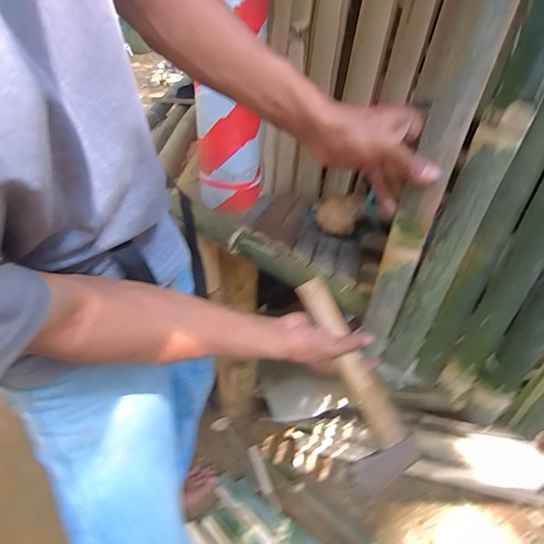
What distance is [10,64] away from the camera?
172 mm

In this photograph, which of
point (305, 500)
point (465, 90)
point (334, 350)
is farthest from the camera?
point (305, 500)

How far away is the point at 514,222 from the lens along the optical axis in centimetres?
32.2

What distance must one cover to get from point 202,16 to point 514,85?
276mm

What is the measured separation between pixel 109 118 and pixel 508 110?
31.9 centimetres

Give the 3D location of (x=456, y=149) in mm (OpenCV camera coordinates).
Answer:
(170, -113, 319)

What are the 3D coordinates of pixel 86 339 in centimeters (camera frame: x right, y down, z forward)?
(-15.4, 5.6, 28.9)

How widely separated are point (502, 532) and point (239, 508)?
0.67 m

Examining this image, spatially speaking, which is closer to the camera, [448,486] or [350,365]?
[350,365]

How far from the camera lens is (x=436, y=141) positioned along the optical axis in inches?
12.94

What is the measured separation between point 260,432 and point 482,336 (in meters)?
0.82

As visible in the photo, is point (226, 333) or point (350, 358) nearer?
point (226, 333)

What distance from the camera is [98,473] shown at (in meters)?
0.39

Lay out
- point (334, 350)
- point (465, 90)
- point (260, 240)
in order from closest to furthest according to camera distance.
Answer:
point (465, 90) → point (334, 350) → point (260, 240)

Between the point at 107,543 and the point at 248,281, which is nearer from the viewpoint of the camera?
the point at 107,543

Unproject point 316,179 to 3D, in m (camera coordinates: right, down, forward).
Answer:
(0.090, -0.188, 0.710)

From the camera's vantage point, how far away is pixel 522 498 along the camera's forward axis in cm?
93.9

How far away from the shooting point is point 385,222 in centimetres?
54.8

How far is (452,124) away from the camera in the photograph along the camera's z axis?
0.31 m

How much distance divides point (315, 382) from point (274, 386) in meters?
0.12

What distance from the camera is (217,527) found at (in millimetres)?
836

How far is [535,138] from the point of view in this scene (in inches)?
11.20

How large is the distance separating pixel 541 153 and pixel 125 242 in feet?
1.27
